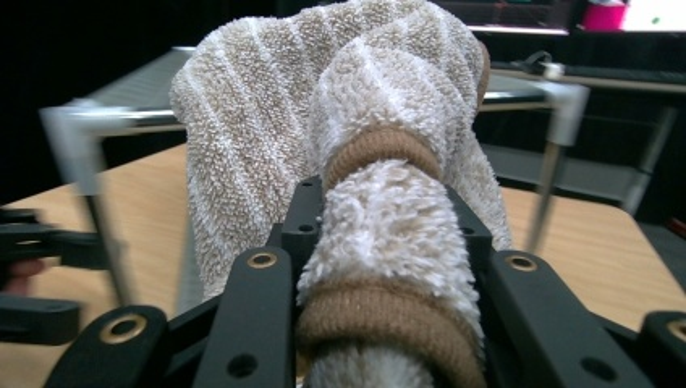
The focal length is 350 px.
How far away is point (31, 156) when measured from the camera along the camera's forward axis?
1060 mm

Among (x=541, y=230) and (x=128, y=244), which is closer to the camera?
(x=541, y=230)

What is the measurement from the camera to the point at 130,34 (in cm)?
124.4

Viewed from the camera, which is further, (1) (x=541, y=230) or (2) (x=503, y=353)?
(1) (x=541, y=230)

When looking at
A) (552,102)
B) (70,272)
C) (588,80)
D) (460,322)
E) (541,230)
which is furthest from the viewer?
(588,80)

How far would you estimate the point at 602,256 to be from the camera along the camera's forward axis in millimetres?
406

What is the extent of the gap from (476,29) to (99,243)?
1652 mm

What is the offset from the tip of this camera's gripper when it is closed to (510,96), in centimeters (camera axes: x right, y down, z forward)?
(8.5, -6.1, 8.3)

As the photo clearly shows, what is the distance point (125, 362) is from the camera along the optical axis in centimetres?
5.1

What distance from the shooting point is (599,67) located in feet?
4.694

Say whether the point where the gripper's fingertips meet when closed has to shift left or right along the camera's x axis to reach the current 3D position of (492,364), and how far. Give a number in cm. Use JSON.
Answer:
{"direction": "right", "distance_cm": 1.8}

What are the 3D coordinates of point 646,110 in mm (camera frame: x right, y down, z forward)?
(1229, -337, 1411)

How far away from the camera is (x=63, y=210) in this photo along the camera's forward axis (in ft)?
1.550

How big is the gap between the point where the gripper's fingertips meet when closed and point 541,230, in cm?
19.1

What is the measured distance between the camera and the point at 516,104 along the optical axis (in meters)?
0.197

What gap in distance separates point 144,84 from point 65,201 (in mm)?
393

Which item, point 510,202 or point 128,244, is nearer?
point 128,244

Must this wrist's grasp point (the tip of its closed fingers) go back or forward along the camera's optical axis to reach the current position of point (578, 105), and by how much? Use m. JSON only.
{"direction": "forward", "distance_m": 0.095}

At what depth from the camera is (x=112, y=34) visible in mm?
1190

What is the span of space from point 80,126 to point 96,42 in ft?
4.350

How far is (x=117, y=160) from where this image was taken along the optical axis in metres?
1.262

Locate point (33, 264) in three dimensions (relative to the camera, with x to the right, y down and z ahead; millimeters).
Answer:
(-199, 45, 225)

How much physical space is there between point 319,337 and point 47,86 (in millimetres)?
1380

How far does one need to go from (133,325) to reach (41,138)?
1.362 metres

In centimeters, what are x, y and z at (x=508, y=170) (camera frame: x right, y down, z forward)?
(79.4, -11.2, 167.1)

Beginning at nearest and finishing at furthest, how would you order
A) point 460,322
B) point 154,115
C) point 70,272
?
point 460,322, point 154,115, point 70,272
